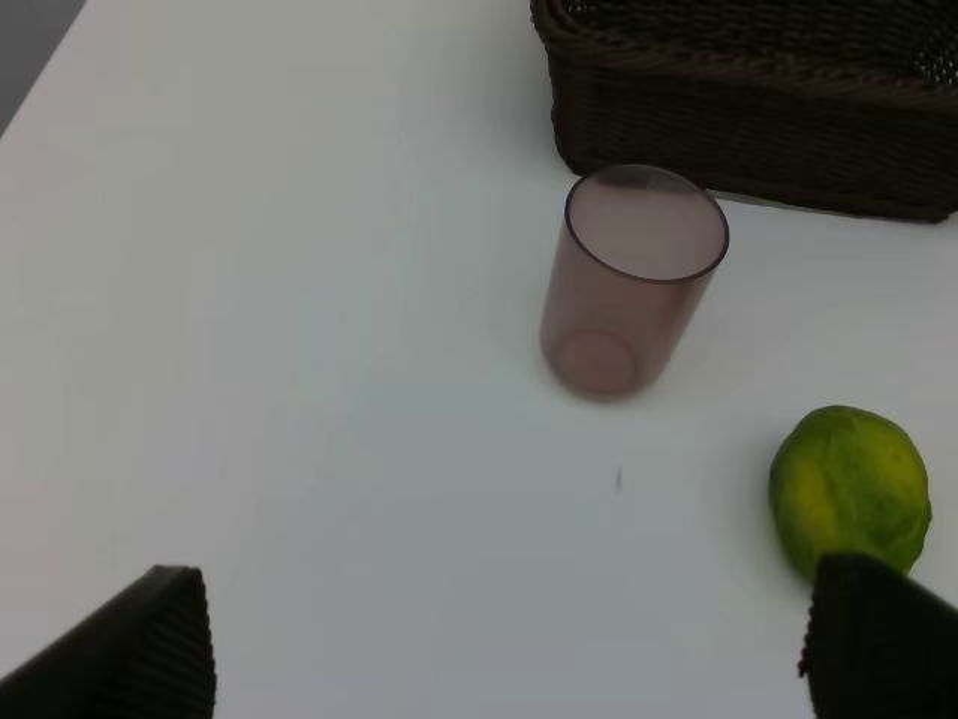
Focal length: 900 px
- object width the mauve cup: 2.4 inches.
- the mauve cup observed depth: 15.9 inches.
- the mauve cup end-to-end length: 4.1 inches.
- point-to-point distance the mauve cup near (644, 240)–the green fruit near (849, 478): 5.2 inches.
